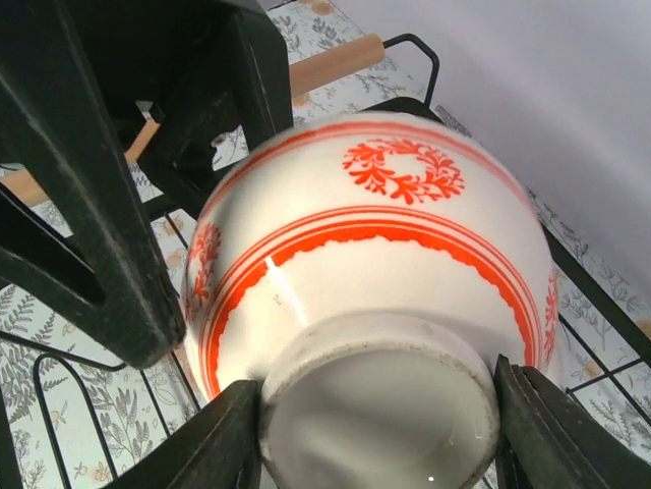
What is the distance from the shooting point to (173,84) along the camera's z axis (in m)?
0.14

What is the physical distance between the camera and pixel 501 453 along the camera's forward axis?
8.6 centimetres

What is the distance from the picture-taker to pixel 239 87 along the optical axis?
12.9cm

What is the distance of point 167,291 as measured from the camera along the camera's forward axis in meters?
0.09

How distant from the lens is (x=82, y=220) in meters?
0.08

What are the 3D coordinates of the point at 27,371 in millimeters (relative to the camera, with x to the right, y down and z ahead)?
(-249, 107, 386)

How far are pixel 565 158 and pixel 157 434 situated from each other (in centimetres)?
43.2

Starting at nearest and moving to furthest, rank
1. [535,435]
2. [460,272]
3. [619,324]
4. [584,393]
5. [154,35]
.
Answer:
1. [535,435]
2. [460,272]
3. [154,35]
4. [619,324]
5. [584,393]

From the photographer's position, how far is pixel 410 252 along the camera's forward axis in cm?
9.1

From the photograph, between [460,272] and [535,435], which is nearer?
[535,435]

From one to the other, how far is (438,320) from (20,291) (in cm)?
45.0

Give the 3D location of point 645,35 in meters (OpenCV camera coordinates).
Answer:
(0.216, -0.142, 0.276)

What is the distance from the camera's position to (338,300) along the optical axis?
0.292 ft

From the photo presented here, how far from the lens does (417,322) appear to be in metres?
0.08

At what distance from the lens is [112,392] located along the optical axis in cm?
37.5

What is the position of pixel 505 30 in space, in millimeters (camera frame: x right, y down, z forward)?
(161, -192, 378)

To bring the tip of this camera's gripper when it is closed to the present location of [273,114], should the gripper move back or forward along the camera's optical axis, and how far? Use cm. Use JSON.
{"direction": "forward", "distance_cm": 3.1}

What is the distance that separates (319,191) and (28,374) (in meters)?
0.40

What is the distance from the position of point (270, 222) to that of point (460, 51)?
0.42m

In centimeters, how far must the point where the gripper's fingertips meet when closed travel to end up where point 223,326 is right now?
3.7

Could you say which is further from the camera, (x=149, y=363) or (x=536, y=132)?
(x=536, y=132)

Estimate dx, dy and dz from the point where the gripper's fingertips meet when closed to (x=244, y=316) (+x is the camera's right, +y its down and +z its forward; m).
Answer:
(-0.028, -0.019, 0.002)

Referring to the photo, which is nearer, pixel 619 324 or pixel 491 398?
pixel 491 398

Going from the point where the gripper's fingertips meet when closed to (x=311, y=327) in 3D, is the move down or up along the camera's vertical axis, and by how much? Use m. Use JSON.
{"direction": "up", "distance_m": 0.018}

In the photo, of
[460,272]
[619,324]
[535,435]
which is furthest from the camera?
[619,324]

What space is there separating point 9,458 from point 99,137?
8.27 inches
